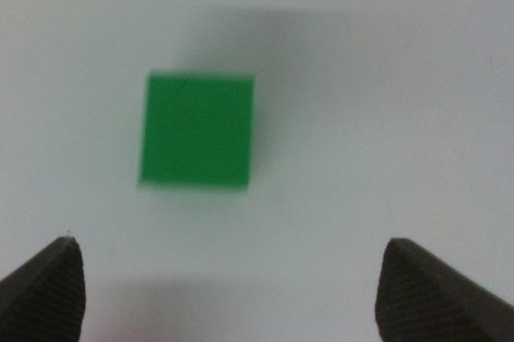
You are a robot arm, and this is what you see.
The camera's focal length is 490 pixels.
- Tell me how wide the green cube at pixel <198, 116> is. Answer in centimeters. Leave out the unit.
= 4.6
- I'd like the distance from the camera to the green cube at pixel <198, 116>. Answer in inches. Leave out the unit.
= 8.3
